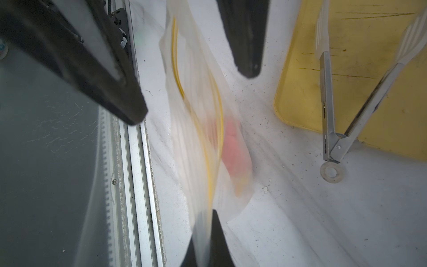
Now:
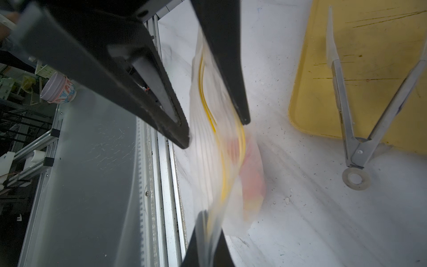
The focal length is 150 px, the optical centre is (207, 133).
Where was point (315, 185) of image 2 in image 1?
[292, 175]
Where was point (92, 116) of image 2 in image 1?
[36, 84]
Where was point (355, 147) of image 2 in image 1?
[334, 142]
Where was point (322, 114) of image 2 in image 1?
[305, 106]
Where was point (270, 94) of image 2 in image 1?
[256, 79]
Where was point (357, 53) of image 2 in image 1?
[342, 47]
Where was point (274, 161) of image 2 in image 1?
[256, 150]
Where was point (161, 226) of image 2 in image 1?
[132, 217]
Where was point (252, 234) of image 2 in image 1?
[230, 222]
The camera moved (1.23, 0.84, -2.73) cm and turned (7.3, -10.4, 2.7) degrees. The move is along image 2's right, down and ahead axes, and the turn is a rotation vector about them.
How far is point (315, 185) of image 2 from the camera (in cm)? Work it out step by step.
Same point in image 1: (292, 175)
Lens distortion: small
With the camera's turn undone = (292, 175) rotated by (-7.3, 10.4, -2.7) degrees = (341, 199)
Disparity in x = 341 − 315 = 26 px
Pixels from centre = 341 − 207 = 134 px
Depth = (focal length × move right − pixels from centre × move ahead) ÷ disparity = (150 × 1.23 − 134 × (-2.73)) ÷ 26 = (184.5 − (-365.82)) ÷ 26 = 550.32 ÷ 26 = 21.2 cm
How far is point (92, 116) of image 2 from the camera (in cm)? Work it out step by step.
Same point in image 1: (36, 84)
Lens distortion: small
With the camera's turn undone = (36, 84) rotated by (-7.3, 10.4, -2.7) degrees = (90, 116)
Disparity in x = 90 − 92 = -2 px, too small to triangulate
Depth ≈ 52.3 cm
